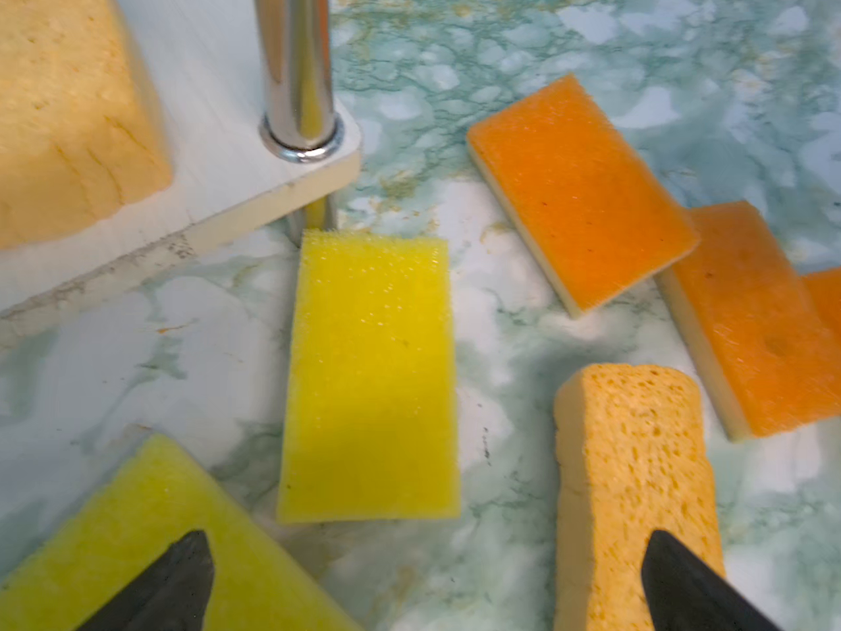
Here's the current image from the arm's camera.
Tell me whether the jaws would still fall short of the orange sponges once pushed 5.6 cm along their axis.
(A) Yes
(B) No
Answer:
A
wrist view, fingers at the leg, up or down?
(A) down
(B) up
Answer:
B
Along the line the hand is pointing, how far ahead of the fingertips does the leg lie?
(A) 9 cm
(B) 16 cm
(C) 30 cm
(D) 5 cm
Answer:
A
In the left-right direction, how far is the orange sponges from the fingers?
(A) 17 cm to the left
(B) 17 cm to the right
Answer:
B
I need to line up with the leg. How far sideways?
(A) 4 cm to the left
(B) 4 cm to the right
Answer:
A
